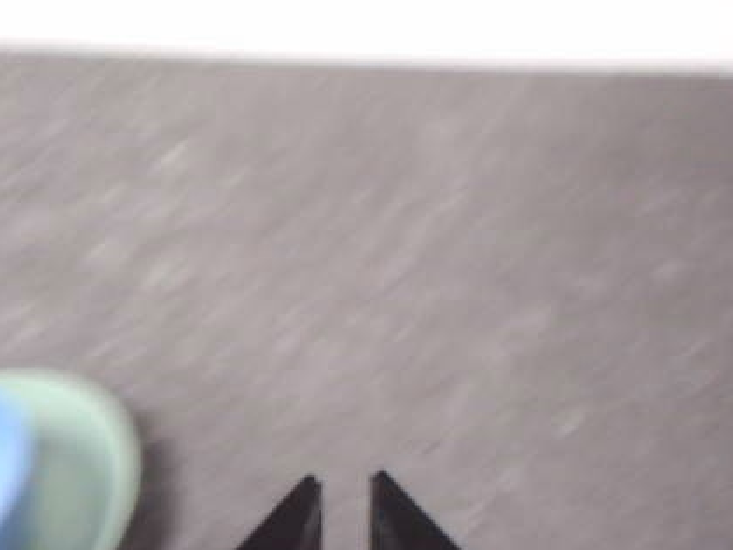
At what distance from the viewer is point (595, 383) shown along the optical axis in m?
0.408

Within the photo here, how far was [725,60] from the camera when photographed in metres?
0.667

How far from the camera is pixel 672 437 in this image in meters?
0.374

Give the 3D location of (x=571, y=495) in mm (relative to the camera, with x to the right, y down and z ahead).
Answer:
(92, 99, 353)

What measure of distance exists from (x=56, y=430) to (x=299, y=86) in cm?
45.9

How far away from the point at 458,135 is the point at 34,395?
1.275 ft

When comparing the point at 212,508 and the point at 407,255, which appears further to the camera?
the point at 407,255

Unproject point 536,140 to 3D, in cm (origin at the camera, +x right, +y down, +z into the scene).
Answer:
(13.3, -10.5, 62.9)

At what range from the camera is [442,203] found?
57.0 centimetres

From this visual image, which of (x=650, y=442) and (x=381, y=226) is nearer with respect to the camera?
(x=650, y=442)

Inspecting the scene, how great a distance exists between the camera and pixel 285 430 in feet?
1.320

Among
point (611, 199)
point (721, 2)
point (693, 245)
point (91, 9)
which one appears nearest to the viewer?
point (693, 245)

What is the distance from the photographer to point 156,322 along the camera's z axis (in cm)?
49.2

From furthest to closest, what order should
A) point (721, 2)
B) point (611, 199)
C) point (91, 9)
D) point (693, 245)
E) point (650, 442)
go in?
point (91, 9) → point (721, 2) → point (611, 199) → point (693, 245) → point (650, 442)

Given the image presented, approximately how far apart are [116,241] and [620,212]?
0.357 meters

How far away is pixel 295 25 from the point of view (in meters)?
0.797

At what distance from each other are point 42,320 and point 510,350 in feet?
0.981

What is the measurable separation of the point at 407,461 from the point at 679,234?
9.74 inches

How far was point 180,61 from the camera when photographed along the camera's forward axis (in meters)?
0.862

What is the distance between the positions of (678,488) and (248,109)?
52.7 cm

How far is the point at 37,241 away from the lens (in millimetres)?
591

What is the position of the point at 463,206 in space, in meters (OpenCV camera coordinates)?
(0.069, -0.048, 0.563)

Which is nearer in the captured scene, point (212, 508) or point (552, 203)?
point (212, 508)
